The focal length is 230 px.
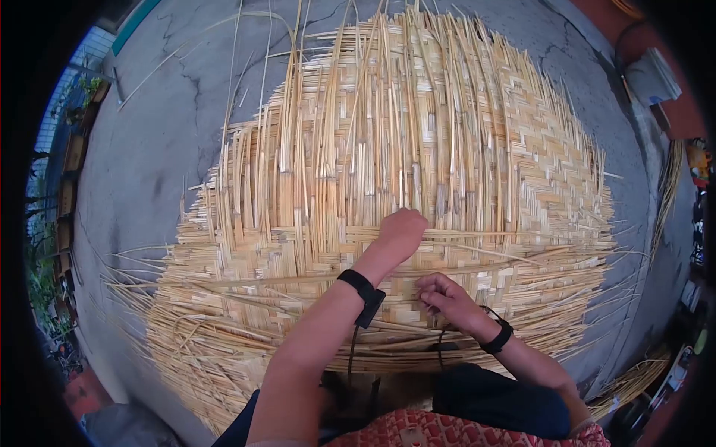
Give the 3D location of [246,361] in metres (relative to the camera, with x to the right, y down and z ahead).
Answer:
(-0.369, 0.365, 0.519)

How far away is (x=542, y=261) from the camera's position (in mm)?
498

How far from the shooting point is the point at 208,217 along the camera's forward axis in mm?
454

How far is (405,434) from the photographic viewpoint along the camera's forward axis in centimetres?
18.6

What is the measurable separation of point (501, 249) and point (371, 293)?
0.35 m

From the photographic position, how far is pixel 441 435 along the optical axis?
0.17m

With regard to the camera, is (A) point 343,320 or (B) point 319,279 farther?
(B) point 319,279

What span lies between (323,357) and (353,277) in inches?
5.03

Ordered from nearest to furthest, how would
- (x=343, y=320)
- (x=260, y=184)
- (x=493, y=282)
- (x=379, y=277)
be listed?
(x=343, y=320) → (x=379, y=277) → (x=260, y=184) → (x=493, y=282)

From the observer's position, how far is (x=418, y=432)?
18.4cm

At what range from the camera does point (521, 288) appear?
0.50 m

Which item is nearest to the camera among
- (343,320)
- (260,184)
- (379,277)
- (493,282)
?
(343,320)

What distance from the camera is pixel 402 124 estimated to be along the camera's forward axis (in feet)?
1.50

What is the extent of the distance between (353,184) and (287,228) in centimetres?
17.0

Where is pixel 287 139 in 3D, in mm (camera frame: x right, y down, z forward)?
(-189, -211, 448)

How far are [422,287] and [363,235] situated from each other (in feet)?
0.53

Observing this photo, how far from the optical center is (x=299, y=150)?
44.6 cm

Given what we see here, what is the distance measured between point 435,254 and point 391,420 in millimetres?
349

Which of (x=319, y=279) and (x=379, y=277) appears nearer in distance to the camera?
(x=379, y=277)

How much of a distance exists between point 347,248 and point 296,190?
0.17 metres

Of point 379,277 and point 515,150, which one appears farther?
point 515,150

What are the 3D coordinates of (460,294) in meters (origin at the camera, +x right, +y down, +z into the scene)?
(0.147, 0.099, 0.359)

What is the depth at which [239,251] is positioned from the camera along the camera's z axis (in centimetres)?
47.9
